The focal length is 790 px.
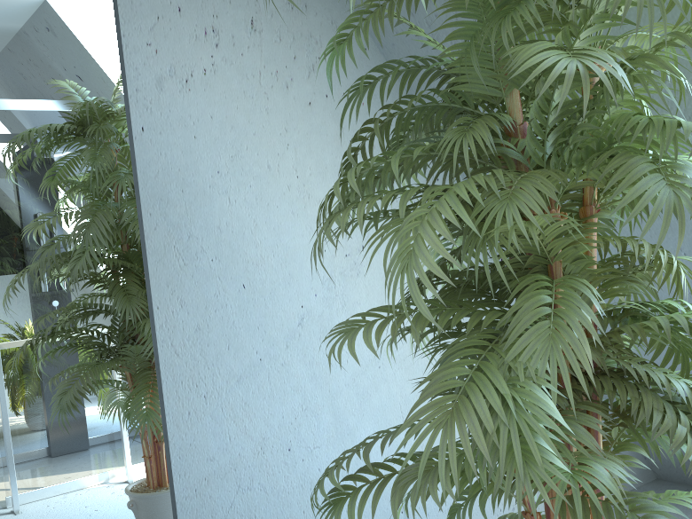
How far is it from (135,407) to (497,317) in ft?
3.84

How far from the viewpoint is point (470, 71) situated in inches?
57.6

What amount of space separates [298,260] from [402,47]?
0.78m

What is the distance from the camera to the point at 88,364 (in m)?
2.04

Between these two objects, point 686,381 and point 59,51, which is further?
point 59,51

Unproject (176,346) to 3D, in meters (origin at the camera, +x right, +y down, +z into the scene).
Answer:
(-0.47, 0.24, 2.18)

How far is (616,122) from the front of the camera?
4.12 ft

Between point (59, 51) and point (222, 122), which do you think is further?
point (222, 122)

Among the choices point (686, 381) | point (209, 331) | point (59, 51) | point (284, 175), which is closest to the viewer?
point (686, 381)

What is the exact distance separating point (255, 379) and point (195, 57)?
949 mm

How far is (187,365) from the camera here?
86.4 inches

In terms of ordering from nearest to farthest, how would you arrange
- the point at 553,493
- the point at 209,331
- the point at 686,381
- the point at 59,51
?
the point at 686,381 → the point at 553,493 → the point at 59,51 → the point at 209,331

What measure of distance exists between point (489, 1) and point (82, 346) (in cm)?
134

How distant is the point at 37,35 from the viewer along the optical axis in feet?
6.61

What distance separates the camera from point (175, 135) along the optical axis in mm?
2207

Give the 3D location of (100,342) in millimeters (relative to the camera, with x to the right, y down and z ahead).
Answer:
(-652, 222, 2066)

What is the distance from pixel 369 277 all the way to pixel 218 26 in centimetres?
91

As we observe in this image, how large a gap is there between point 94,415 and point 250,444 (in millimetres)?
478

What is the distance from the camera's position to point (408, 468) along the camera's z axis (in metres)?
1.33

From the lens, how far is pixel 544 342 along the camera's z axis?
1.21m

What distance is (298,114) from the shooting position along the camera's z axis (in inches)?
96.7

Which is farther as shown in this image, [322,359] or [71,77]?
[322,359]

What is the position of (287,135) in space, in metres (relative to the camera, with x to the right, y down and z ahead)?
(-0.18, -0.38, 2.43)
